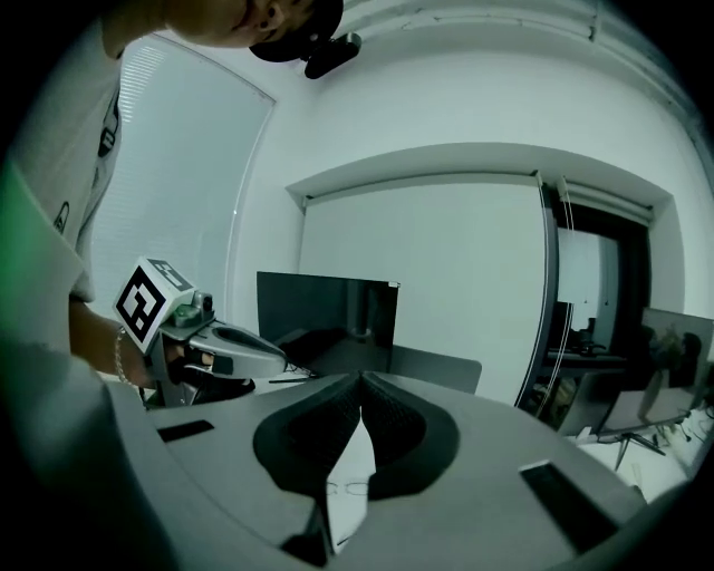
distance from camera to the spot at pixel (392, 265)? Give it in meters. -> about 0.799 meters
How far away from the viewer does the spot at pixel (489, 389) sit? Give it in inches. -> about 22.0 inches
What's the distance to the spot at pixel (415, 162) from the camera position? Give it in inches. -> about 27.1 inches
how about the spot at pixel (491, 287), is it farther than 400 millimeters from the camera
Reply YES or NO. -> YES
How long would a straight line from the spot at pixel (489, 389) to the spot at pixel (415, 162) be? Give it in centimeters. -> about 109.8 centimeters
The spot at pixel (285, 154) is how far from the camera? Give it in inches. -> about 37.5 inches
